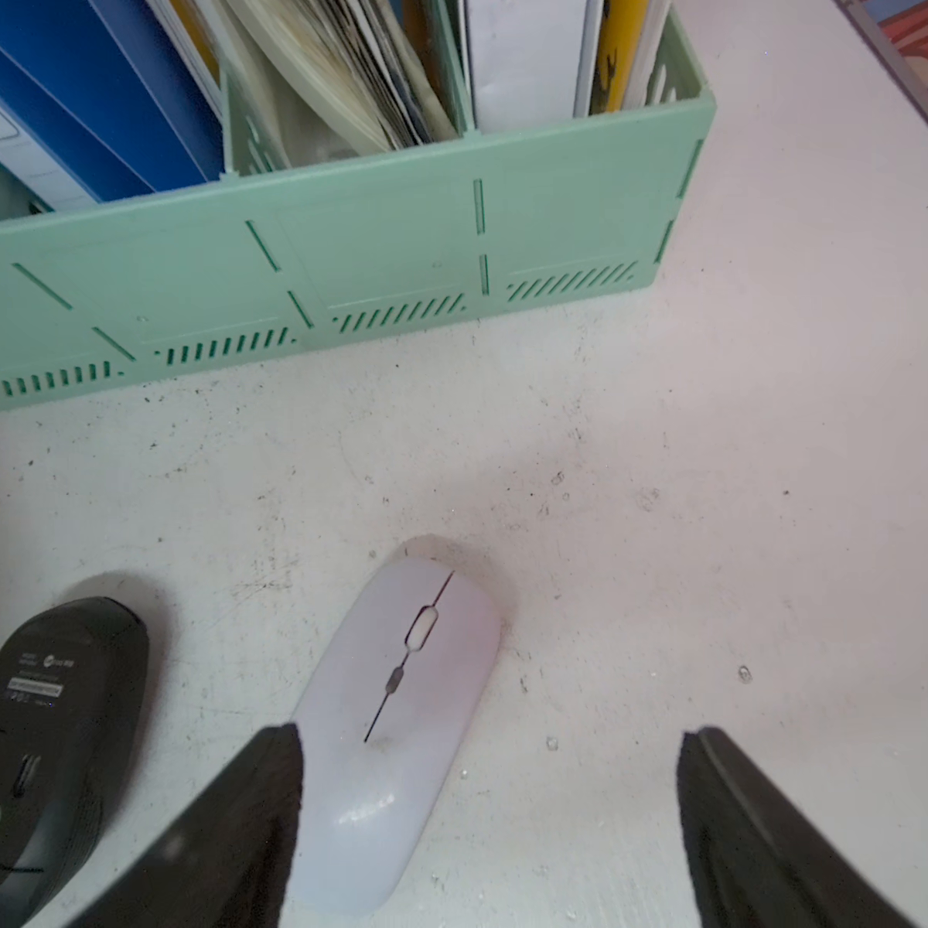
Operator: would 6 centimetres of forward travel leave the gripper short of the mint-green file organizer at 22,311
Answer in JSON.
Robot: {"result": true}
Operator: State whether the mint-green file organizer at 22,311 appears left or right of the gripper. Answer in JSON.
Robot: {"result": "left"}
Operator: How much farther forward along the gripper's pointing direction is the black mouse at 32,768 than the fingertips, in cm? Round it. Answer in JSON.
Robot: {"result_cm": 5}
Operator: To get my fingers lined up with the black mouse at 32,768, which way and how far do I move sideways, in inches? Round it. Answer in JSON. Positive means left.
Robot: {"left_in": 6}
